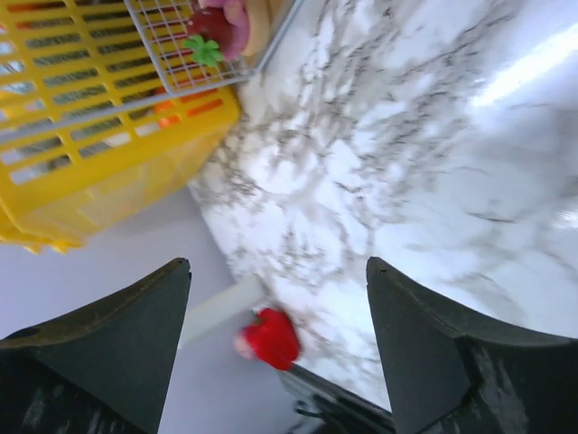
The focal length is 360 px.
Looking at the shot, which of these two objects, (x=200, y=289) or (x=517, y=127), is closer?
(x=517, y=127)

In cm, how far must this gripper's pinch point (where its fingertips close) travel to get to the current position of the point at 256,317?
43.7

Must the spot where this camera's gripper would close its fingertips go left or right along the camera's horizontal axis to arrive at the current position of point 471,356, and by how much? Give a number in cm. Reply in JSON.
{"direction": "right", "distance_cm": 3.8}

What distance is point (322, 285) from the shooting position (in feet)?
1.291

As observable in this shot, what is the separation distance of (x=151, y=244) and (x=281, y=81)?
1.835 feet

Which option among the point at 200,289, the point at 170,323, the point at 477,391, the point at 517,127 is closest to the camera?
the point at 477,391

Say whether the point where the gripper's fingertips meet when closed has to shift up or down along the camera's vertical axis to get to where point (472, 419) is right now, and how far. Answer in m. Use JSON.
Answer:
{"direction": "down", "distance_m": 0.019}

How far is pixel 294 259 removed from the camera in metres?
0.428

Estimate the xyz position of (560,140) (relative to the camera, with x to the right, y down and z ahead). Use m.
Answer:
(0.108, -0.031, 0.141)

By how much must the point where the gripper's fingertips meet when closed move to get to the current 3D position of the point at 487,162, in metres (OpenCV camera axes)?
(0.101, -0.047, 0.022)

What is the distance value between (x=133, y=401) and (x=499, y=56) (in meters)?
0.183

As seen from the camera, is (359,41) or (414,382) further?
(359,41)

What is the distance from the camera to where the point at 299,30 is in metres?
0.246

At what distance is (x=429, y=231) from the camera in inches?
8.77

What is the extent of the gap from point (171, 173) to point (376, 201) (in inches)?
11.94

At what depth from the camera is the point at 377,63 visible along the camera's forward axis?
0.201 meters

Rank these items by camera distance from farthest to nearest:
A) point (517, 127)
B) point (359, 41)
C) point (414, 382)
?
point (359, 41) > point (517, 127) > point (414, 382)

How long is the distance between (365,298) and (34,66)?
338 mm

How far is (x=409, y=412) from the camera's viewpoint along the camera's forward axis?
9.6cm

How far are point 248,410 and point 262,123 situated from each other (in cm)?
65.5

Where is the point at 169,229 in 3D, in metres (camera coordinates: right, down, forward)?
(-0.262, 0.022, 0.761)

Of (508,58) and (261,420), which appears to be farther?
(261,420)

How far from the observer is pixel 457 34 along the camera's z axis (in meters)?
0.157

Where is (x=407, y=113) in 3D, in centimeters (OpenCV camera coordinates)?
(6.5, -5.9, 19.8)

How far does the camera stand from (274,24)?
0.248 meters

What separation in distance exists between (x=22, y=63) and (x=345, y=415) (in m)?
0.545

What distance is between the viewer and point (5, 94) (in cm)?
26.9
